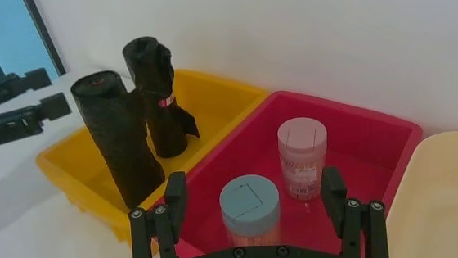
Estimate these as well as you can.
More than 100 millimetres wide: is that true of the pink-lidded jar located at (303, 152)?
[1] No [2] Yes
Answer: 1
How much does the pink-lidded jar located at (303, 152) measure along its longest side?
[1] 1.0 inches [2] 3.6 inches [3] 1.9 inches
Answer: 2
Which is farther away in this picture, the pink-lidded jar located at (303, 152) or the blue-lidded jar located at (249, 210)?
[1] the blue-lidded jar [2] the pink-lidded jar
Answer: 2
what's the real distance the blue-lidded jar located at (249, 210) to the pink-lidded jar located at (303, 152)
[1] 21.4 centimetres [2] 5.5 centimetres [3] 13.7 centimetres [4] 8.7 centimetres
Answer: 4
